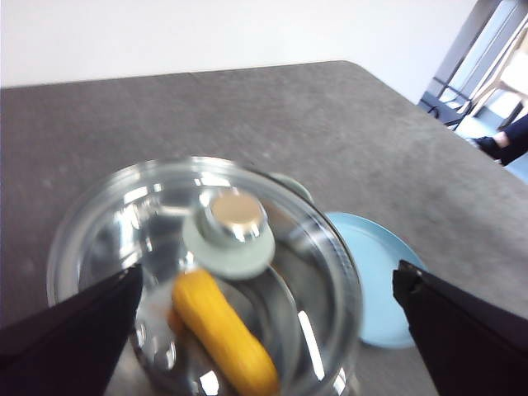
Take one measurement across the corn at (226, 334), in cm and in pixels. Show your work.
True span ≈ 3.9 cm
Edge pixels: (205, 350), (243, 322)
Span in pixels = √((243 − 205)² + (350 − 322)²) = 47 px
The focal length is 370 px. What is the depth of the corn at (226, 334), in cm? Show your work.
Distance from the camera = focal length × true span / span in pixels = 370 × 3.9 / 47 = 30.7 cm
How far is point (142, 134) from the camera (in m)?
0.610
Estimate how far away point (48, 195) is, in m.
0.473
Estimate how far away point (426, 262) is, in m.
0.572
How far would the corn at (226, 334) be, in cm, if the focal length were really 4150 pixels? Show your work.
Distance from the camera = focal length × true span / span in pixels = 4150 × 3.9 / 47 = 344.4 cm
